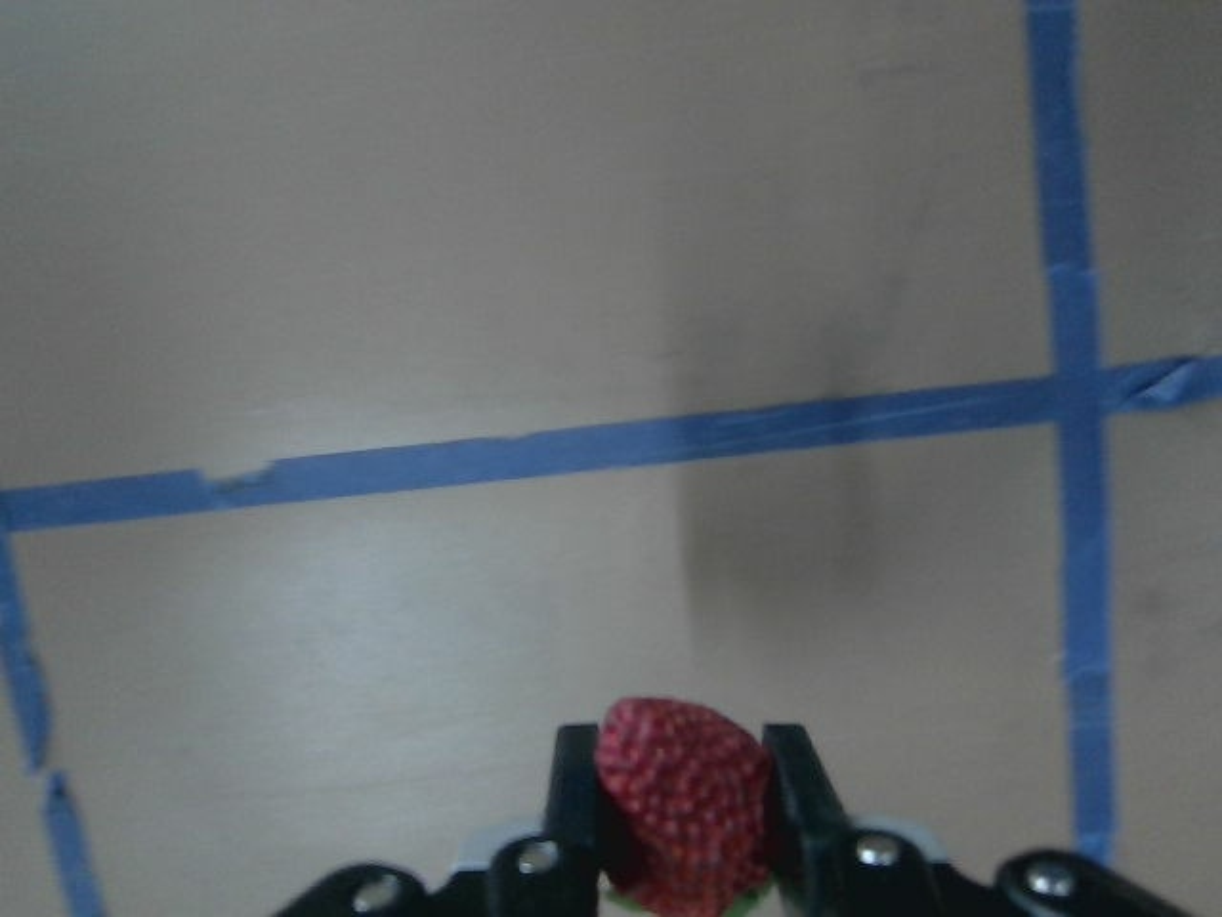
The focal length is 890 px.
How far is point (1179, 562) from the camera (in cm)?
18.9
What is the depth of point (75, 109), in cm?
19.3
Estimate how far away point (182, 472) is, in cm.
20.6
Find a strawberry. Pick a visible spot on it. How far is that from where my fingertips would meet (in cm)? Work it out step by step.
Where the fingertips would meet: at (681, 780), depth ≈ 16.0 cm
Strawberry: at (684, 772), depth ≈ 12.9 cm
Forward = object depth - fingertip depth = 12.9 - 16.0 = -3.1 cm
Right of the fingertips ≈ -0.2 cm
Down from the fingertips ≈ -1.2 cm
Total distance = √(forward² + right² + down²) = √((-3.1)² + (-0.2)² + (-1.2)²) = 3.3 cm
